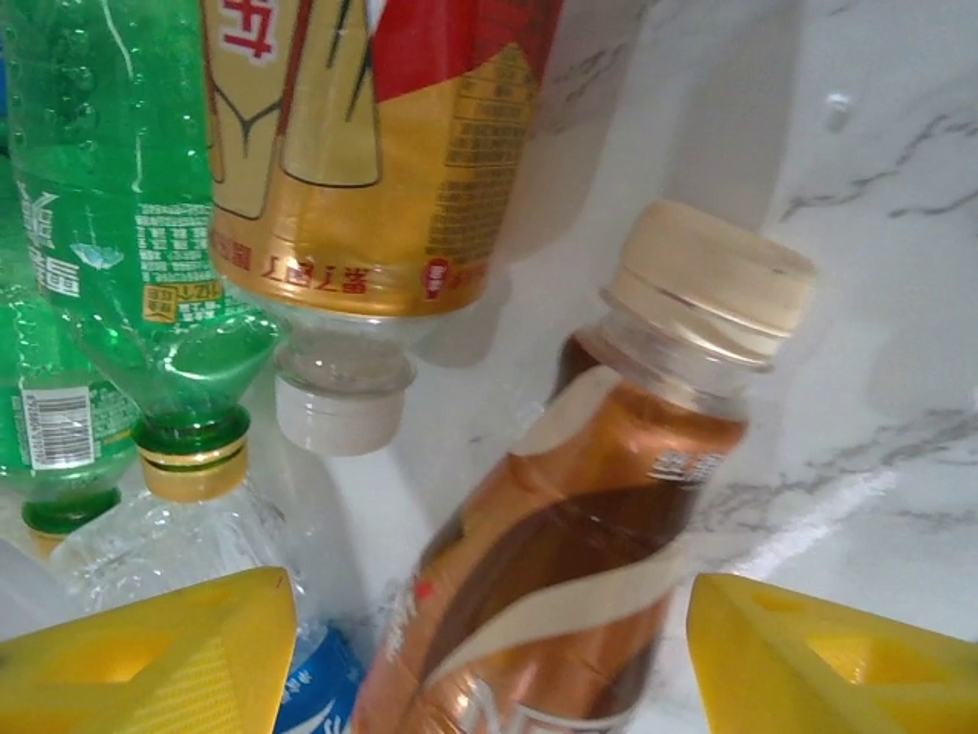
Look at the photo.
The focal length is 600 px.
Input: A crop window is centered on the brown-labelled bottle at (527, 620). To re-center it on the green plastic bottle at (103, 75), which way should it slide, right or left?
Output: Left.
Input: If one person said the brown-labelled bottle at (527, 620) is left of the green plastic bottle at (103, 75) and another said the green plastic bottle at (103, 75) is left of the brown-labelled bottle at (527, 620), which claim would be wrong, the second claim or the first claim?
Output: The first claim.
